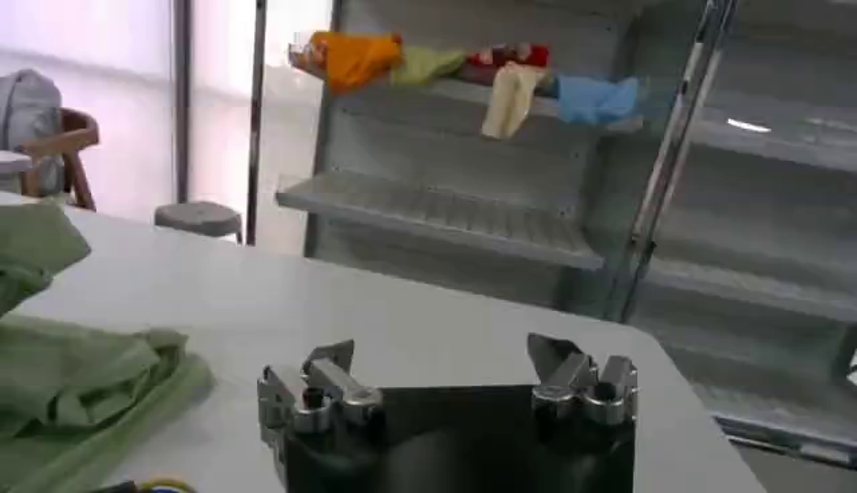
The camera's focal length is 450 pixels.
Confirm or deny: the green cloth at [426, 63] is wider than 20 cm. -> no
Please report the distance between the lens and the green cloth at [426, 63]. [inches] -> 40.6 in
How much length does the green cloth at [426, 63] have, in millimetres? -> 144 mm
